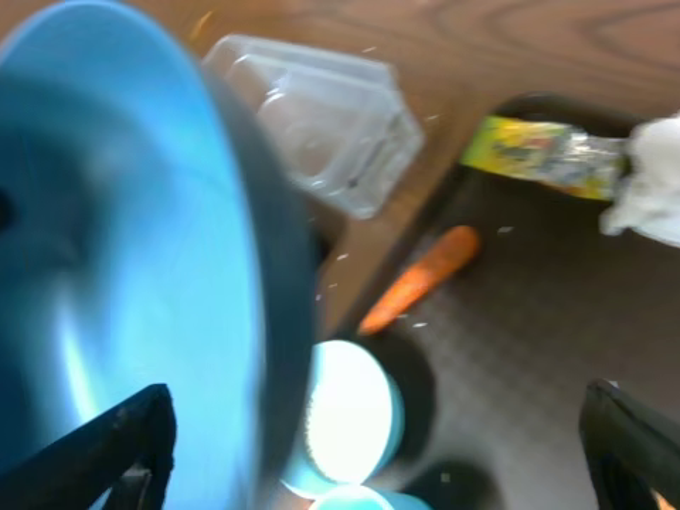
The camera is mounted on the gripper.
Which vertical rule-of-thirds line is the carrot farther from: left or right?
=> left
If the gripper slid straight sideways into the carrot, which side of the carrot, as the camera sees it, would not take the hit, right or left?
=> right
